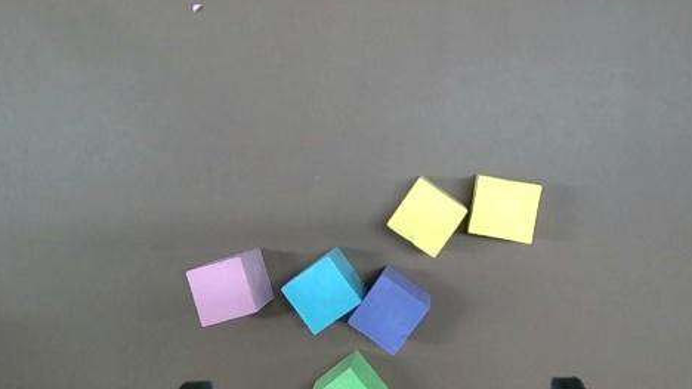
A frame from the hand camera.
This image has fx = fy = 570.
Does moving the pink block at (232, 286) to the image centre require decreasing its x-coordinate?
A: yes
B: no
B
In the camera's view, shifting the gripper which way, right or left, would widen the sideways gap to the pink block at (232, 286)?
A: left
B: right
B
